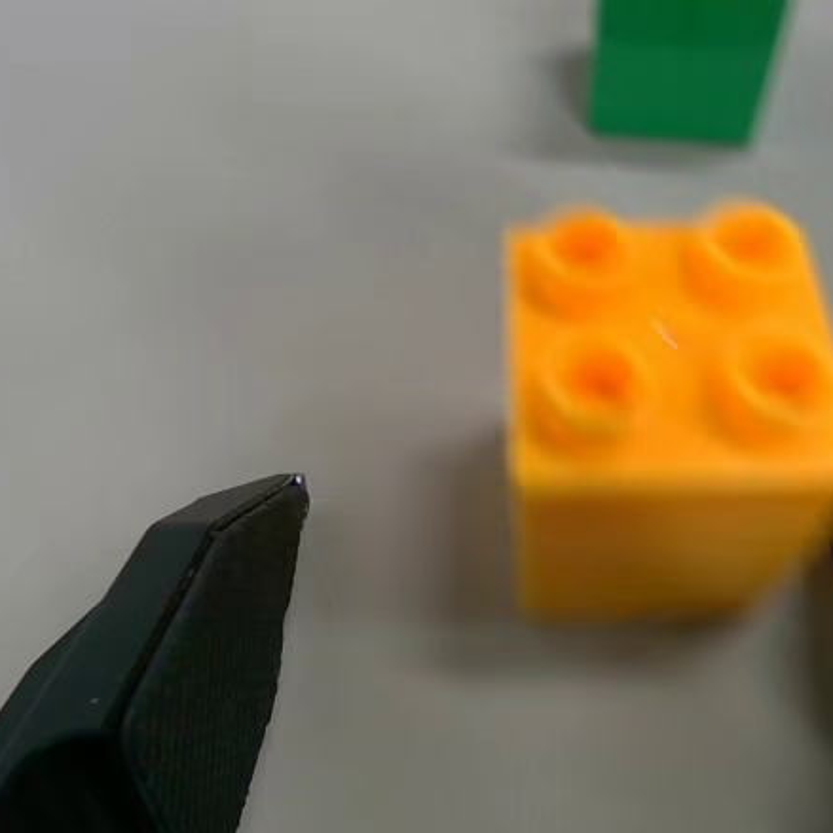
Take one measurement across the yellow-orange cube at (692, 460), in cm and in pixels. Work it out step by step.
Actual span ~ 4.6 cm
Opposite edges: (683, 222), (698, 615)
Span in pixels = sqrt((698 - 683)**2 + (615 - 222)**2) = 393 px
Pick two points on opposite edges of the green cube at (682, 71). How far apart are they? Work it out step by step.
Actual span ~ 2.8 cm
Opposite edges: (592, 71), (767, 71)
Span in pixels = 767 - 592 = 175 px
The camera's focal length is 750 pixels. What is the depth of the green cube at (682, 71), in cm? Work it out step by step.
Distance from the camera = focal length * actual span / span in pixels = 750 * 2.8 / 175 = 12.0 cm
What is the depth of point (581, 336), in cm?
7.3
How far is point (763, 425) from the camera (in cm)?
6.8
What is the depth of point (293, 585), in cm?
10.2
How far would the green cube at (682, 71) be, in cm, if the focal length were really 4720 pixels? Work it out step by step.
Distance from the camera = focal length * actual span / span in pixels = 4720 * 2.8 / 175 = 75.5 cm
